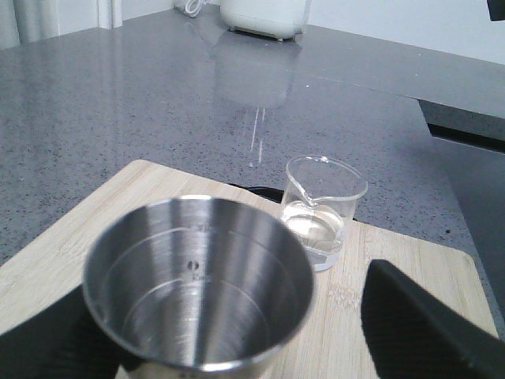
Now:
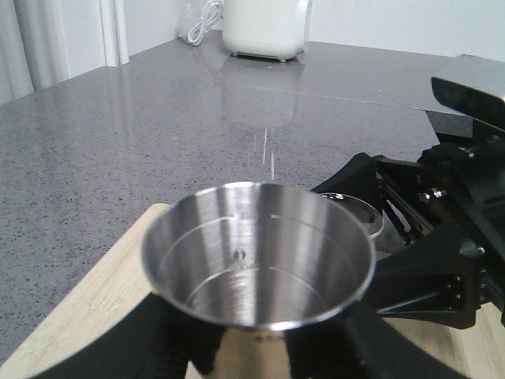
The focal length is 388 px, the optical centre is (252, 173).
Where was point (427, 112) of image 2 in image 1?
[419, 101]
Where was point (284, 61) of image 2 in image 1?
[281, 40]
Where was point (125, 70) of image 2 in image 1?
[118, 33]
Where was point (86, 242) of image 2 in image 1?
[62, 192]
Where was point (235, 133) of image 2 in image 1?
[225, 103]
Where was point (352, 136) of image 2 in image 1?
[343, 116]
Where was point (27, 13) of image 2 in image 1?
out of view
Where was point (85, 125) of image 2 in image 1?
[71, 82]
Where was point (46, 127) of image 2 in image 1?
[29, 79]
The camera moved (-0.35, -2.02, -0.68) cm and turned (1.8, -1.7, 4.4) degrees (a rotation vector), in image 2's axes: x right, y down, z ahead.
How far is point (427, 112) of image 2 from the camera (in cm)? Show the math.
In image 1: (419, 101)
Lens distortion: small
Corrected for the turn = (419, 101) rotated by (-1.8, 1.7, -4.4) degrees = (426, 100)
Disparity in y = 100 - 112 = -12 px
Pixels from centre = 100 - 173 = -73 px
Depth = (focal length * move down - pixels from centre * move ahead) / disparity = (388 * (-2.02) - (-73) * (-0.68)) / (-12) = (-783.76 - 49.64) / (-12) = -833.4 / (-12) = 69.5 cm
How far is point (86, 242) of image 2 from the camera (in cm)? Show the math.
In image 1: (62, 192)
Lens distortion: small
Corrected for the turn = (62, 192) rotated by (-1.8, 1.7, -4.4) degrees = (78, 218)
Disparity in y = 218 - 242 = -24 px
Pixels from centre = 218 - 173 = 45 px
Depth = (focal length * move down - pixels from centre * move ahead) / disparity = (388 * (-2.02) - 45 * (-0.68)) / (-24) = (-783.76 - (-30.6)) / (-24) = -753.16 / (-24) = 31.4 cm
